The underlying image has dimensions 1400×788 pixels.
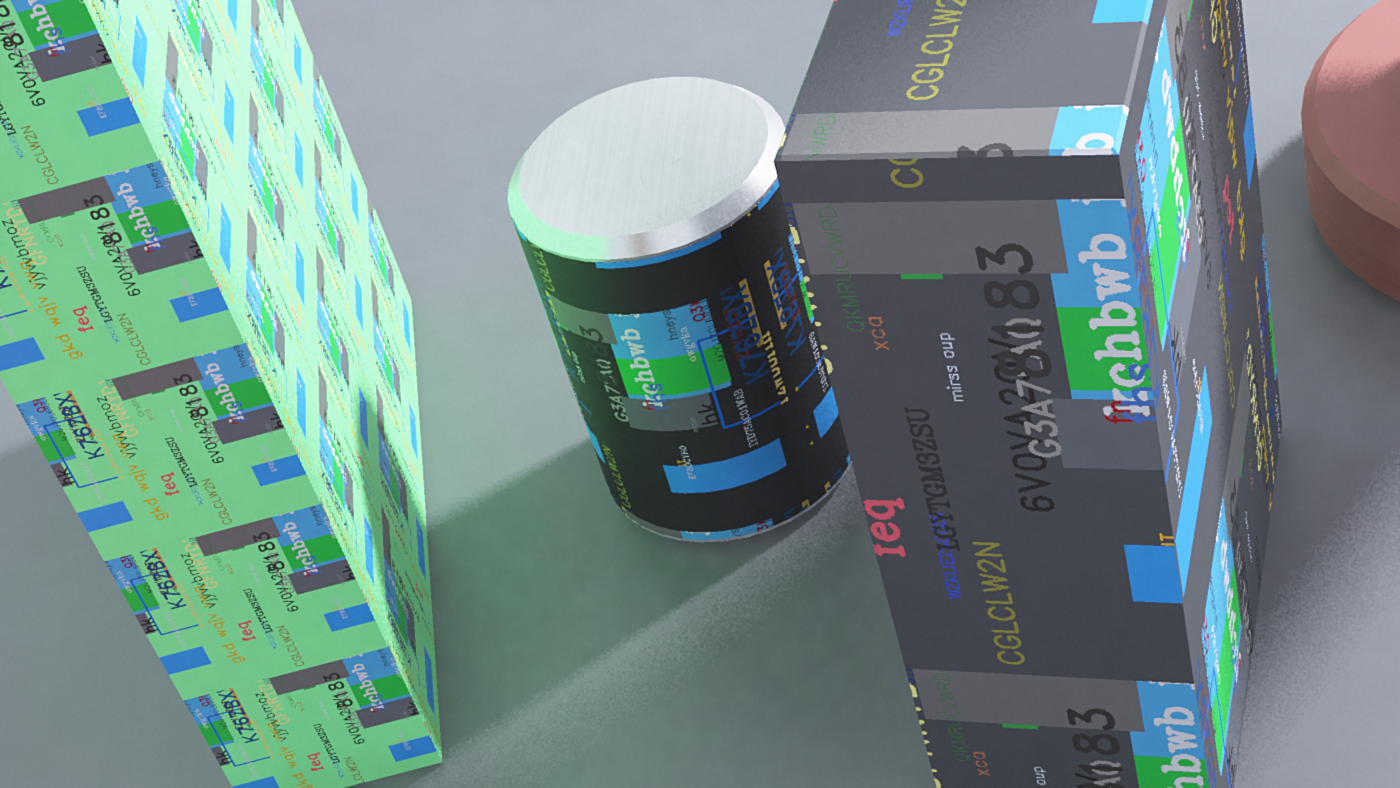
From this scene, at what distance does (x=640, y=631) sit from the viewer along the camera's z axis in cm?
64.9

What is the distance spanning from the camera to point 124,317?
0.525 meters

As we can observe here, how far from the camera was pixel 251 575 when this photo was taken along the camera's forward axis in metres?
0.579

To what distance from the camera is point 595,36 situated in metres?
0.872

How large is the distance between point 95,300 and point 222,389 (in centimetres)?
3.6

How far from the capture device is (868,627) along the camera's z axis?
63.2cm

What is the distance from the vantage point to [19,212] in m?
0.504

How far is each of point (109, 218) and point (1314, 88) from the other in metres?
0.361

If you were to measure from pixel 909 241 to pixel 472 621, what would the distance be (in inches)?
10.40

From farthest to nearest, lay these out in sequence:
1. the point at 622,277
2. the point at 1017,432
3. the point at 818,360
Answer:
the point at 818,360 > the point at 622,277 > the point at 1017,432

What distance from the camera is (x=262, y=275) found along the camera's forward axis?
57.0 cm

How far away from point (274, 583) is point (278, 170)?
11.1cm

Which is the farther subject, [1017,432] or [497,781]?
[497,781]

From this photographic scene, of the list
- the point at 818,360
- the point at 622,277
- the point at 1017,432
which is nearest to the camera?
the point at 1017,432

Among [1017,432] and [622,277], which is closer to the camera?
[1017,432]

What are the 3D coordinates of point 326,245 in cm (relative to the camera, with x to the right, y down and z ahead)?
(-10.2, -4.1, 66.0)

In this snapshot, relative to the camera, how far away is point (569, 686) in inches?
25.21

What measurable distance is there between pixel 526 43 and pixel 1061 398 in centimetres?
46.0

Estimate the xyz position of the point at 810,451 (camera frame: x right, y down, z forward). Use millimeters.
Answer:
(30, 16, 653)

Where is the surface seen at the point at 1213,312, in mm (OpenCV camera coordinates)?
(112, -18, 525)

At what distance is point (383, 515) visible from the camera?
2.096 ft

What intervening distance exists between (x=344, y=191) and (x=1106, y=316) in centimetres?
32.7
